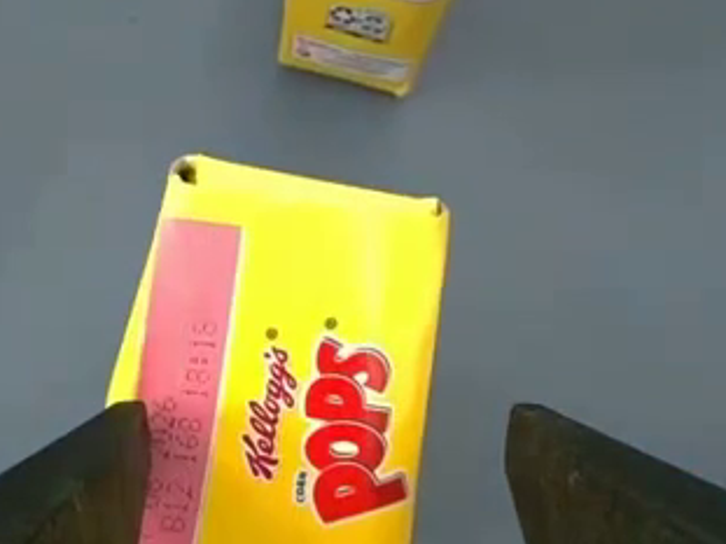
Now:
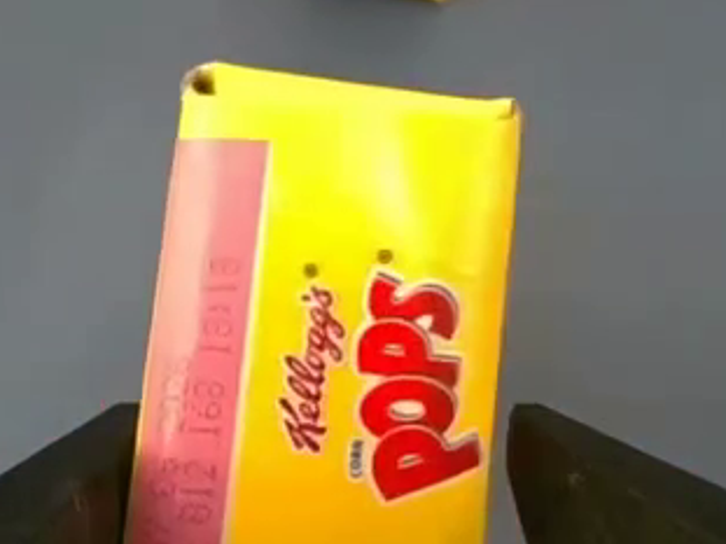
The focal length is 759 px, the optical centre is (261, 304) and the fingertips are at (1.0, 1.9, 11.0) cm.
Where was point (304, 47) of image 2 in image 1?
[276, 130]
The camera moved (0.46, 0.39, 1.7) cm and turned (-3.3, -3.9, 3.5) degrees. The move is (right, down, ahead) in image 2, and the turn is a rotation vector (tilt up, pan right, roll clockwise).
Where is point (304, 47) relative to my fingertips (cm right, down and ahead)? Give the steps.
Same point in image 1: (276, 130)
Lens distortion: small
With the camera's turn undone = (276, 130) rotated by (3.3, 3.9, -3.5) degrees = (316, 80)
Parallax in y = 80 - 47 = 33 px
Pixels from centre = 80 - 304 = -224 px
Depth = (focal length * move down - pixels from centre * move ahead) / parallax = (759 * 0.39 - (-224) * 1.7) / 33 = (296.01 - (-380.8)) / 33 = 676.81 / 33 = 20.5 cm
Right of the camera = (x - centre x) * depth / focal length = (304 - 261) * 20.5 / 759 = 1.2 cm
Down from the camera = (y - centre y) * depth / focal length = (47 - 304) * 20.5 / 759 = -6.9 cm
Offset = (right, down, depth) - fingertips = (1.2, -6.9, 20.5) - (1.0, 1.9, 11.0) = (0.2, -8.8, 9.5) cm
Between the fingers? no
